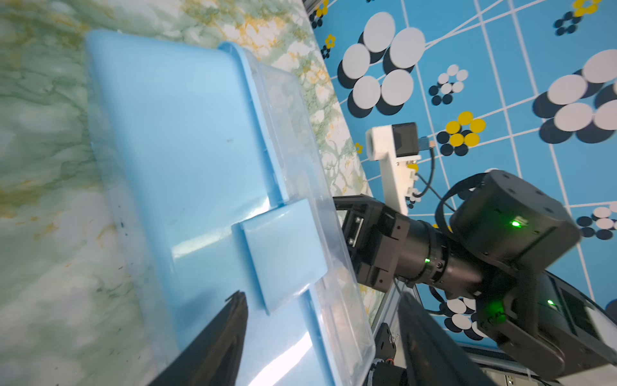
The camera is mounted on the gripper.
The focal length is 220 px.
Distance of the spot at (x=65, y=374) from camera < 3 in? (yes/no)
No
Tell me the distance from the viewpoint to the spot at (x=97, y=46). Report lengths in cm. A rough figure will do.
Its depth is about 9 cm.
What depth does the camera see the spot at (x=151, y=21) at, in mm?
Depth: 252 mm.
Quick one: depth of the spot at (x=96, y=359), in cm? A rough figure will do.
Estimated at 17 cm.
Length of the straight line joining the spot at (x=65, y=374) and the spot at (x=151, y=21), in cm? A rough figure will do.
Roughly 32 cm in a straight line.
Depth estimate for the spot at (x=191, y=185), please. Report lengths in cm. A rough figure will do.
It's 10 cm away.
